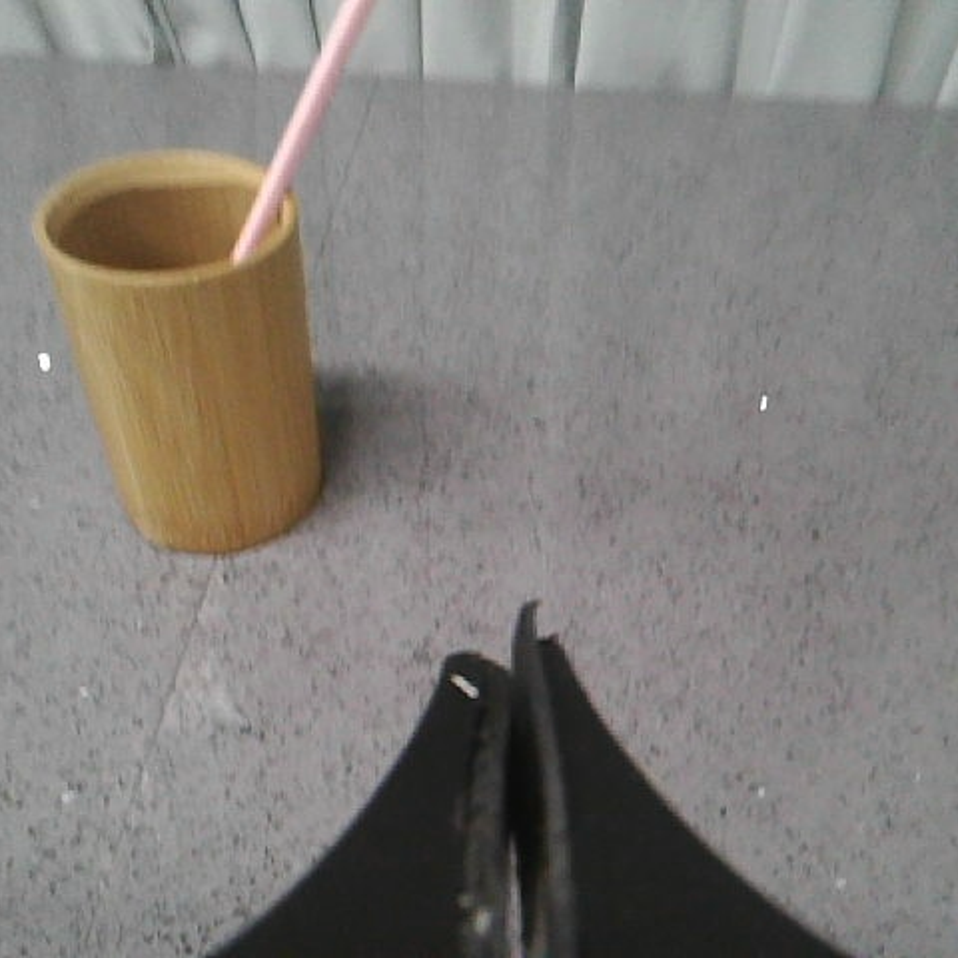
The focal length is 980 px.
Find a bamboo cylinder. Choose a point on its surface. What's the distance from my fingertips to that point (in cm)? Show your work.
Where the fingertips would meet: pixel (514, 725), depth: about 11.7 cm
Bamboo cylinder: pixel (190, 340), depth: about 30.7 cm
Ahead = object depth - fingertip depth = 30.7 - 11.7 = 19.0 cm
Right of the fingertips: about -9.6 cm
Down from the fingertips: about -6.8 cm
Distance = sqrt(ahead^2 + right^2 + down^2) = sqrt(19.0^2 + (-9.6)^2 + (-6.8)^2) = 22.3 cm
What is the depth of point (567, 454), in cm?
43.0
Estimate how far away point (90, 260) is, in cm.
33.8
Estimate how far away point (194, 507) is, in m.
0.362
